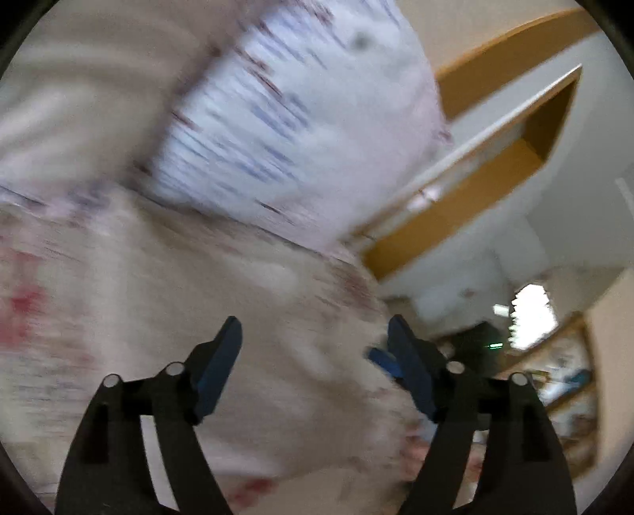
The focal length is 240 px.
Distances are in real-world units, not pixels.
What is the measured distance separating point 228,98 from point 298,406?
12.80 inches

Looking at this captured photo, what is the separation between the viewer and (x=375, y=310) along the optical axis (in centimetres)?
54.7

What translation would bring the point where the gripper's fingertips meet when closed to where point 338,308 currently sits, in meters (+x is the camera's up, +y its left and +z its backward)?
(-0.052, -0.043, -0.297)

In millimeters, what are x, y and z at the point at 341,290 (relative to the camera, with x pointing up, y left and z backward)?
(-60, -52, -475)

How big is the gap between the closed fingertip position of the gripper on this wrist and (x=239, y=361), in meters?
0.124

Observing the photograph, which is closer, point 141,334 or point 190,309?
point 141,334

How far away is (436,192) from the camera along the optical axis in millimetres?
1546

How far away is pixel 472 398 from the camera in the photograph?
57 millimetres

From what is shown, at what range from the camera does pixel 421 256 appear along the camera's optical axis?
5.440ft

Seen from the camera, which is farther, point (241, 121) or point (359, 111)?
point (359, 111)

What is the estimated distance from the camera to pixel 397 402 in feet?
1.274

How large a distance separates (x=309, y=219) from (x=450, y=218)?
60.09 inches

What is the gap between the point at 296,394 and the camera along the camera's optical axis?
0.779 ft

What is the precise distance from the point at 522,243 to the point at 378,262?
2148 millimetres

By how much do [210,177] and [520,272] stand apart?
3.503 meters

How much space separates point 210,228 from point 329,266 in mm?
266

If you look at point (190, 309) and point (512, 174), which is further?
point (512, 174)

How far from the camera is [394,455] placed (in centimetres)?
28.8

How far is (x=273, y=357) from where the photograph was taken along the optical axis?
0.812 ft

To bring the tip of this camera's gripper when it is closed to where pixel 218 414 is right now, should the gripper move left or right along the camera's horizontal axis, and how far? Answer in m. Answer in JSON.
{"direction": "left", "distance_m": 0.079}

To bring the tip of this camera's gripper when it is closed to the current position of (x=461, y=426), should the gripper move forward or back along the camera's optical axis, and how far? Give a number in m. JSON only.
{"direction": "back", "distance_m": 0.084}

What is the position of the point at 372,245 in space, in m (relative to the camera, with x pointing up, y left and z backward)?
(0.108, -0.444, -1.853)

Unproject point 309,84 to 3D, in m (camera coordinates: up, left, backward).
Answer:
(0.184, 0.006, -0.210)

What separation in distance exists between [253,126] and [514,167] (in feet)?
6.145

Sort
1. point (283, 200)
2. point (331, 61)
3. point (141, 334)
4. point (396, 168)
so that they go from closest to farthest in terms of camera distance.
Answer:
point (141, 334) → point (331, 61) → point (283, 200) → point (396, 168)

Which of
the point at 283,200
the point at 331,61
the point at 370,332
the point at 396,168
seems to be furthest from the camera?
the point at 370,332

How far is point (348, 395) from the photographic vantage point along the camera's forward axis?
0.993ft
